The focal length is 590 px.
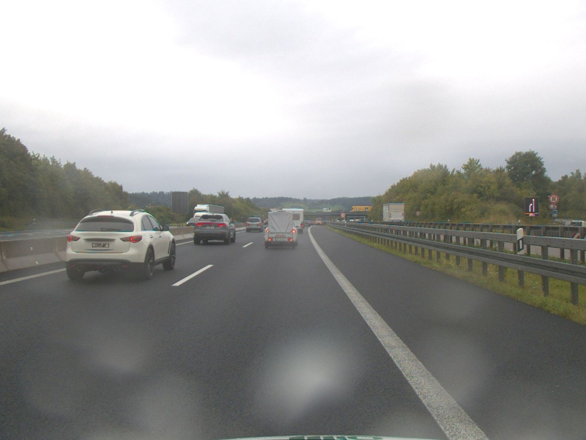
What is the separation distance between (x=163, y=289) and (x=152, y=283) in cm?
102

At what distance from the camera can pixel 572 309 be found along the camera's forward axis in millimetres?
9921

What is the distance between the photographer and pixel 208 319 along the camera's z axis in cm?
907

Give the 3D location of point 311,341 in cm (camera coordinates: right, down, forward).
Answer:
(23, 144, 735)

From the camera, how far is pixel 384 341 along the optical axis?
739cm

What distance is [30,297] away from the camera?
11.3m

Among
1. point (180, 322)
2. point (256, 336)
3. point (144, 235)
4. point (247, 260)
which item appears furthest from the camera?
point (247, 260)

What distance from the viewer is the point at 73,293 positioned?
12.1 meters

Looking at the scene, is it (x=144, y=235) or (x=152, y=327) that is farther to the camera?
(x=144, y=235)

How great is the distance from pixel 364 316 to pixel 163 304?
3.63 meters

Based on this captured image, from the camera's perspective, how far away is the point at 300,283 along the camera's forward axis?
14067 millimetres

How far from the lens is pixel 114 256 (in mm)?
13192

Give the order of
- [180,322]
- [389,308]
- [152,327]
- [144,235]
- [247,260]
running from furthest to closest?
1. [247,260]
2. [144,235]
3. [389,308]
4. [180,322]
5. [152,327]

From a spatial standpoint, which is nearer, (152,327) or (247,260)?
(152,327)

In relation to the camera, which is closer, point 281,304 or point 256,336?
point 256,336

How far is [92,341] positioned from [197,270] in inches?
380

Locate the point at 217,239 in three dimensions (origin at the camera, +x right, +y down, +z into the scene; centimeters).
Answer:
(-429, 106, 3359)

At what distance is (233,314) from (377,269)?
9.02m

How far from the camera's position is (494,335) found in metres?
7.88

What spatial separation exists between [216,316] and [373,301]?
3302 mm

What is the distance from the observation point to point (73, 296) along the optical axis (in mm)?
11500

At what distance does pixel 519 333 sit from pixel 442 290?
4651mm

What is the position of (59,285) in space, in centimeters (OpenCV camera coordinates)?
(-514, 138, 1315)
